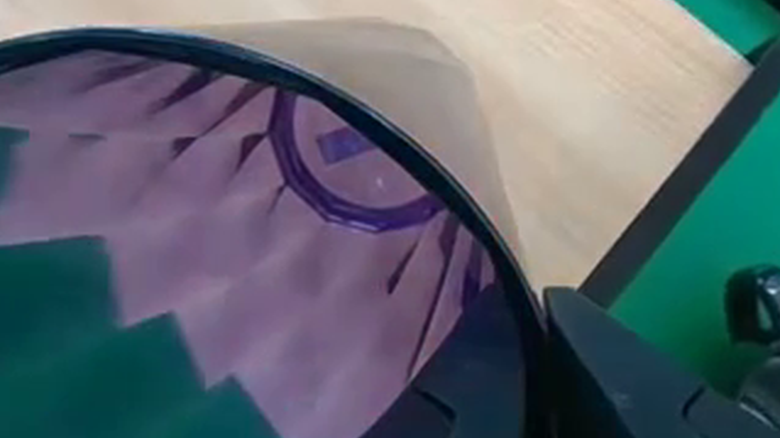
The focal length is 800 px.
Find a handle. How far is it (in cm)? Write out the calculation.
Location: (764, 299)
Endpoints: (743, 269), (779, 341)
Size in the image = sqrt((779 - 743)**2 + (341 - 269)**2) = 80 px
Actual size ~ 3.6 cm
Depth = focal length * actual size / size in the image = 800 * 3.6 / 80 = 36.0 cm
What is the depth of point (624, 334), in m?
0.09
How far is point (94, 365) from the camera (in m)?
0.13
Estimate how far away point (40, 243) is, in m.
0.13
